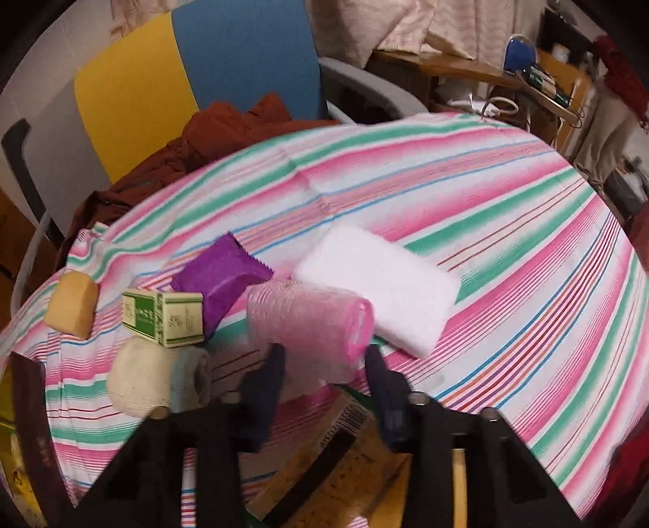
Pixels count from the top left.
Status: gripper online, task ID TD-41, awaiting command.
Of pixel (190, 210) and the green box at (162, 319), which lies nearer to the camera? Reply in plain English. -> The green box at (162, 319).
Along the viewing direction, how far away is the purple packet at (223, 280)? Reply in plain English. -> 6.2 in from the camera.
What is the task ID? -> The task ID is TD-41.
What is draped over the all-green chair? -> The chair is yellow, blue and grey; a reddish-brown cloth.
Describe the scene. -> A table covered with a striped, multicoloured cloth holds several small items, including a purple packet, a pink wrapped roll, a folded white cloth and a small green and cream box. Two dark gripper fingers reach in from the bottom. A chair with cloth draped on it and a cluttered wooden desk are behind the table.
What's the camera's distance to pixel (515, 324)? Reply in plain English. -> Roughly 5.6 in.
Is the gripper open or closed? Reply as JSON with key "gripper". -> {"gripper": "open"}
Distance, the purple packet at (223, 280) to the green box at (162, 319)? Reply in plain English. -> 2.0 in or so.
